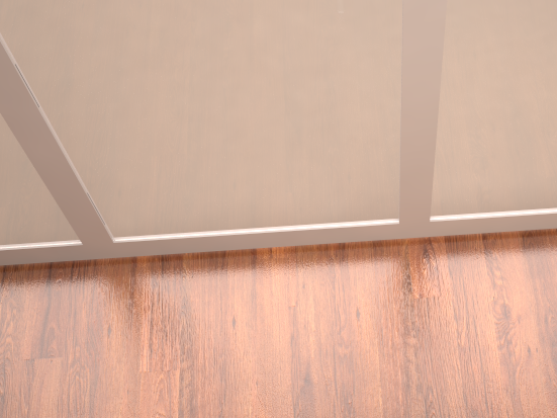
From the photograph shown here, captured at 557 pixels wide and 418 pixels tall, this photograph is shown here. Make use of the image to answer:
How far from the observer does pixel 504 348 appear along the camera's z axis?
272 centimetres

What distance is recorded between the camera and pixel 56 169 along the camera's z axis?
2.58 metres

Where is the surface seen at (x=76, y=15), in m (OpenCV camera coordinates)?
(-0.45, -0.43, 2.08)

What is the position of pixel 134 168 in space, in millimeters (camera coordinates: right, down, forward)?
(-403, -112, 2587)

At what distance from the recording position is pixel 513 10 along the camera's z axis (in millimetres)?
2055

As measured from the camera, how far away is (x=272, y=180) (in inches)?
104

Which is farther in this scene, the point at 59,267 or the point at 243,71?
the point at 59,267

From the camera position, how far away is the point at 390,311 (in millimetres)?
2830

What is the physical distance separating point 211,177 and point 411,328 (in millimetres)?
787

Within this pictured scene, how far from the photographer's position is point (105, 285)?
2.99 metres

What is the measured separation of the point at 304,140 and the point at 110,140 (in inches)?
20.5

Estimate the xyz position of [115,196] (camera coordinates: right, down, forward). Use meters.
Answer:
(-0.48, -0.03, 2.71)

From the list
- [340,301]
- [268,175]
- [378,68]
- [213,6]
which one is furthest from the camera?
[340,301]

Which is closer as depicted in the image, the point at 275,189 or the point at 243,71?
the point at 243,71

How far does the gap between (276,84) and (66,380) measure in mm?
1207

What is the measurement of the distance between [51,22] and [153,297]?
3.65 ft

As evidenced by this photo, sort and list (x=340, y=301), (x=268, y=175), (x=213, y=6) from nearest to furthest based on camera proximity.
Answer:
(x=213, y=6) < (x=268, y=175) < (x=340, y=301)

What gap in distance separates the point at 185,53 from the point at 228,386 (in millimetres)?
1085

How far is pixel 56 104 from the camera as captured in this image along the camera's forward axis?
92.3 inches

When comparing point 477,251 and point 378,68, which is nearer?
point 378,68

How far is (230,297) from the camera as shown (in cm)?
292

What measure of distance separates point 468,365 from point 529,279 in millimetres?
365

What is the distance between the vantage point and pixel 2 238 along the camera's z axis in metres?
2.91
